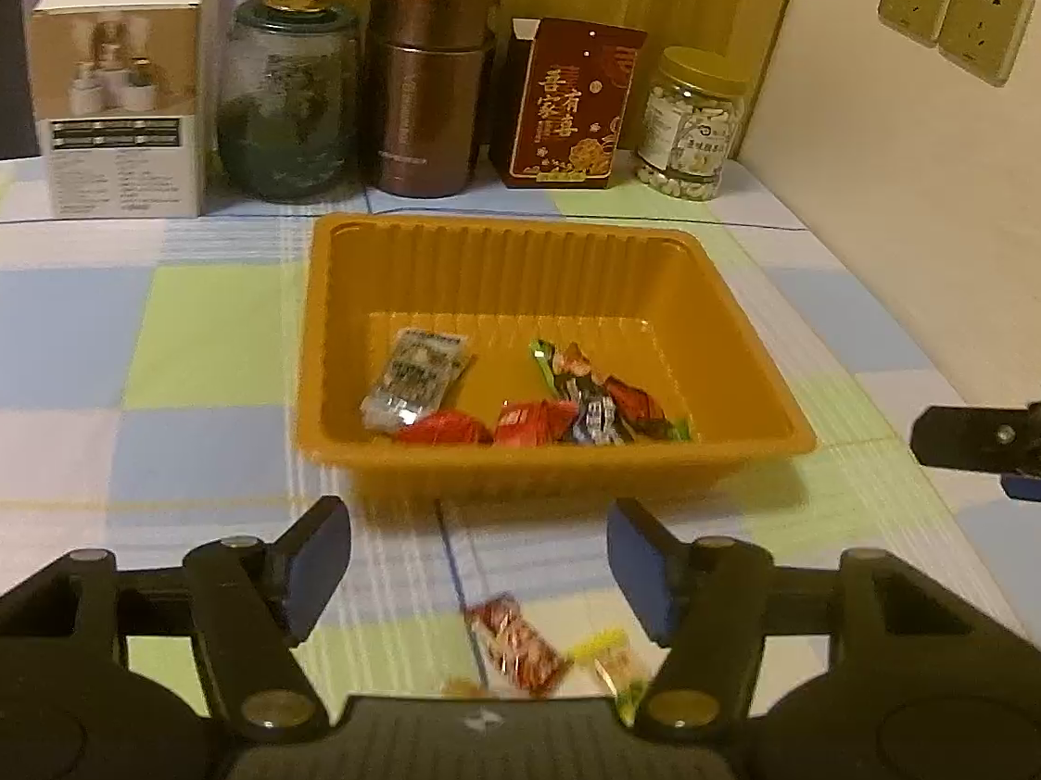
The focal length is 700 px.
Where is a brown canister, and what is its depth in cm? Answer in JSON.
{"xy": [430, 26], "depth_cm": 51.3}
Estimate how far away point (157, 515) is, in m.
0.320
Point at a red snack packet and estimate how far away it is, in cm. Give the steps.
Pixel: (455, 422)
Opposite edges: (402, 427), (485, 427)
Apparent size = 485 − 402 = 83 px
Physical size ≈ 4.3 cm
Distance from the camera = focal length × physical size ÷ apparent size = 700 × 4.3 ÷ 83 = 36.3 cm
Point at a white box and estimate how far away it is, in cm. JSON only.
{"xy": [120, 46], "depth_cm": 41.9}
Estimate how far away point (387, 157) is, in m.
0.583
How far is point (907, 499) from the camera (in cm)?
40.3
